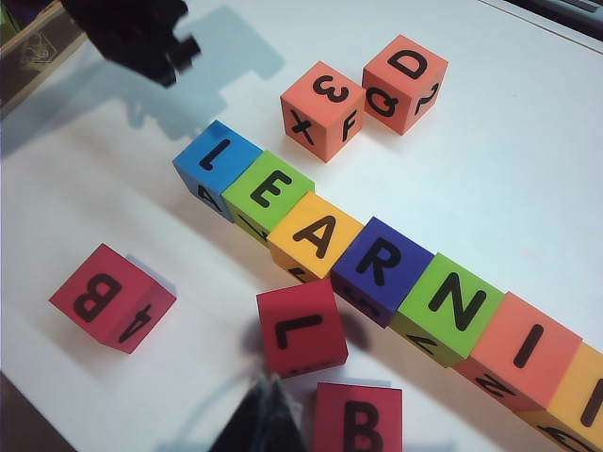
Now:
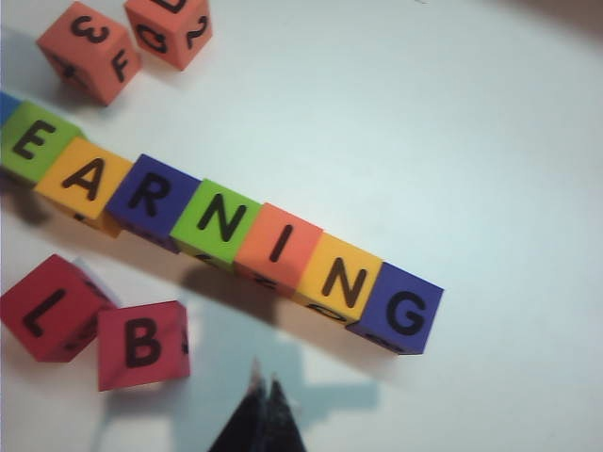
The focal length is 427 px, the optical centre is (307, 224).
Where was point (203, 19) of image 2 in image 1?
[436, 86]
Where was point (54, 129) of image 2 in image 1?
[290, 181]
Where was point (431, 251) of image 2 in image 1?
out of view
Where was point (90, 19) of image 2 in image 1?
[332, 79]
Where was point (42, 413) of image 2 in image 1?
out of view
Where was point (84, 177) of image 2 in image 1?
[315, 233]
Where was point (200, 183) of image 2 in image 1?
[433, 257]
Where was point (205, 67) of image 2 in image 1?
[426, 133]
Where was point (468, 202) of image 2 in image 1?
out of view
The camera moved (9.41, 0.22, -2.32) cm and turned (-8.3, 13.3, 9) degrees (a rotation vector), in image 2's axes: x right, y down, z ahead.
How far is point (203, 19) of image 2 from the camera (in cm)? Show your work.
Same point in image 1: (436, 86)
Lens distortion: small
Corrected for the turn = (436, 86) rotated by (8.3, -13.3, -9) degrees = (310, 9)
Disparity in x = 310 - 203 = 107 px
Pixels from centre = 310 - 307 = 3 px
Depth = (focal length * move right - pixels from centre * move ahead) / disparity = (427 * 9.41 - 3 * (-2.32)) / 107 = (4018.07 - (-6.96)) / 107 = 4025.03 / 107 = 37.6 cm
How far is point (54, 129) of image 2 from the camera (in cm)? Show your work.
Same point in image 1: (290, 181)
Lens distortion: small
Corrected for the turn = (290, 181) rotated by (8.3, -13.3, -9) degrees = (174, 126)
Disparity in x = 174 - 54 = 120 px
Pixels from centre = 174 - 307 = -133 px
Depth = (focal length * move right - pixels from centre * move ahead) / disparity = (427 * 9.41 - (-133) * (-2.32)) / 120 = (4018.07 - 308.56) / 120 = 3709.51 / 120 = 30.9 cm
